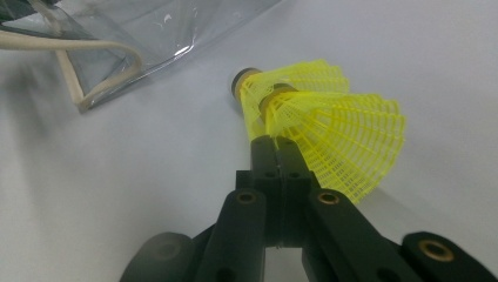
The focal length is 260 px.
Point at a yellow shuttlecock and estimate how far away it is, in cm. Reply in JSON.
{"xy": [344, 126], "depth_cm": 14.0}
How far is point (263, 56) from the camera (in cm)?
21.5
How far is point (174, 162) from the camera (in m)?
0.177
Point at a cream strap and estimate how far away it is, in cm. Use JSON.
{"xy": [14, 41], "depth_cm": 14.3}
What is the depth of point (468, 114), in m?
0.151
